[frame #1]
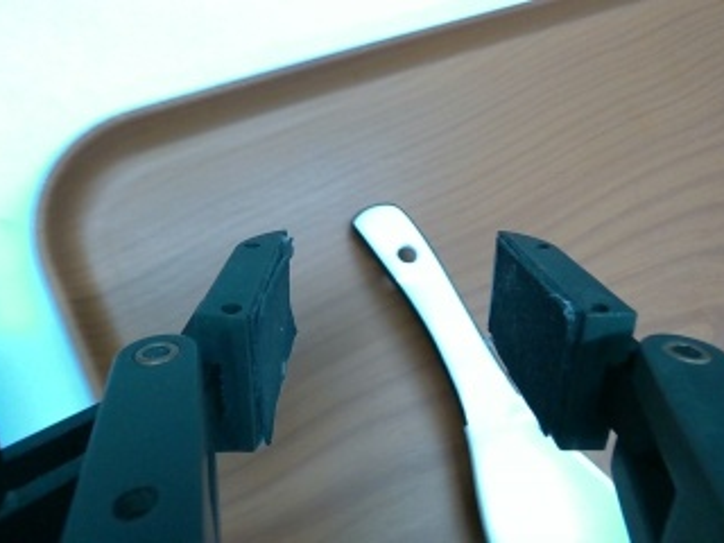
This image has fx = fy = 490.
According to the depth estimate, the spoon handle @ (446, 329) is 14.6 cm from the camera.
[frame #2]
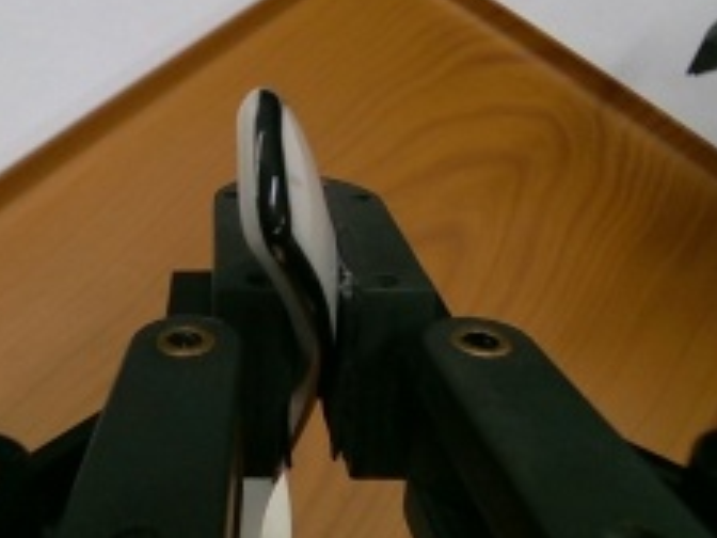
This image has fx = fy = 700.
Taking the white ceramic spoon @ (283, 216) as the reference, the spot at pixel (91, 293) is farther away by 15.8 cm.
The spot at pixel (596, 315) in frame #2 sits 30.4 cm from the camera.
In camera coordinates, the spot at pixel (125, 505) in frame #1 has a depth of 5.0 cm.
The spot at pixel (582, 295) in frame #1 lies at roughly 8.0 cm from the camera.
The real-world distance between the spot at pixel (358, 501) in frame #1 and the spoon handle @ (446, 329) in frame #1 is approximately 5.3 cm.
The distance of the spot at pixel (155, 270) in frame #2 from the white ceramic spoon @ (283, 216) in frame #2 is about 18.3 cm.
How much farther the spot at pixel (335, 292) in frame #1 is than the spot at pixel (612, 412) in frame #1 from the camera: 6.3 cm.
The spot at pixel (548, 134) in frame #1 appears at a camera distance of 18.1 cm.
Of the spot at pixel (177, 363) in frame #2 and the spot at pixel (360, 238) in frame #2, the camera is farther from the spot at pixel (360, 238) in frame #2.
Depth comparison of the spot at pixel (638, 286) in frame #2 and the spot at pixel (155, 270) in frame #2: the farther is the spot at pixel (638, 286) in frame #2.
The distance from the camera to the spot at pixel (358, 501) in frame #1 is 12.7 cm.
